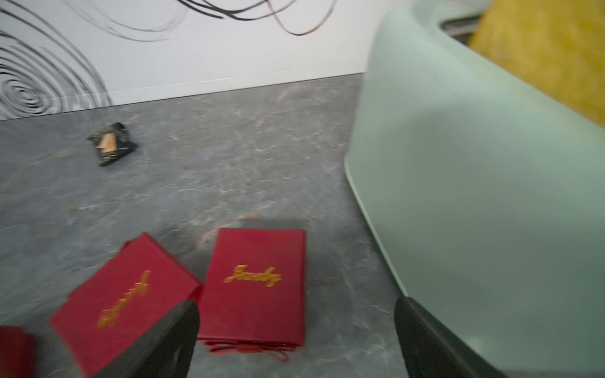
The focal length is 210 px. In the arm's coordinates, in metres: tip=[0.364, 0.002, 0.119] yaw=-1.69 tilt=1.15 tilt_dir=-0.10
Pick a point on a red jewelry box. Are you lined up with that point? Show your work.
Red jewelry box: at (250, 305)
Going straight down, the gripper lands at: (302, 332)
Gap right in the picture ~ -0.040 m
Gap up in the picture ~ 0.016 m
Picture right, in the arm's axes = (cos(yaw), sin(yaw)) = (cos(-1.69), sin(-1.69)) = (-0.119, -0.993)
Picture up, in the arm's axes = (-sin(yaw), cos(yaw)) = (0.993, -0.119)
Move = gap right * picture right + gap up * picture up = -0.040 * (-0.119, -0.993) + 0.016 * (0.993, -0.119) = (0.021, 0.038) m
New position = tip + move = (0.364, 0.002) + (0.021, 0.038) = (0.385, 0.040) m
Distance to move = sqrt(0.021**2 + 0.038**2) = 0.043 m
Lined up (within 0.02 m)? 0.043 >= 0.02, so no
